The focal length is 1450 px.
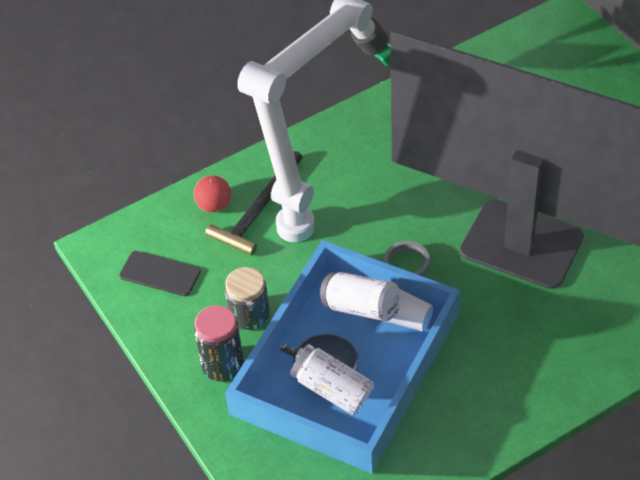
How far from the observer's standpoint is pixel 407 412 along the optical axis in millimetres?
2738

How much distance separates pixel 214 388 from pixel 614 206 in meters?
0.839

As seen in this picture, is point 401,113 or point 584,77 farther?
point 584,77

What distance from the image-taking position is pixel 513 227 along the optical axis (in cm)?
290.1

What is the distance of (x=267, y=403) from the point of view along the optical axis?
2.676m

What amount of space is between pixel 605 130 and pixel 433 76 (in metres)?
0.339

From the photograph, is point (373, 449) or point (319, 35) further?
point (319, 35)

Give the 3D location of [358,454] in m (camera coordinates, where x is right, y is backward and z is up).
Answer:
(0.070, -2.629, -0.389)

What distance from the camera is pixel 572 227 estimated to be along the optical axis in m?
2.987

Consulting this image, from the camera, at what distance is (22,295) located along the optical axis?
388.2cm

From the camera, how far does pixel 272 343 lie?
2.805 m

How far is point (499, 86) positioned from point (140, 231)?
2.774 ft

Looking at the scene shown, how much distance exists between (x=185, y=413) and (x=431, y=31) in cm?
203.8

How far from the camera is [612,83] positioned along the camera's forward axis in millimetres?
3254

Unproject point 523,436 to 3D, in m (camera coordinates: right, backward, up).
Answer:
(0.378, -2.694, -0.365)

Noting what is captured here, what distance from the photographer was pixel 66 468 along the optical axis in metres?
3.541

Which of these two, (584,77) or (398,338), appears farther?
(584,77)

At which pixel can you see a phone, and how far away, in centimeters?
(160,273), 296.3 centimeters
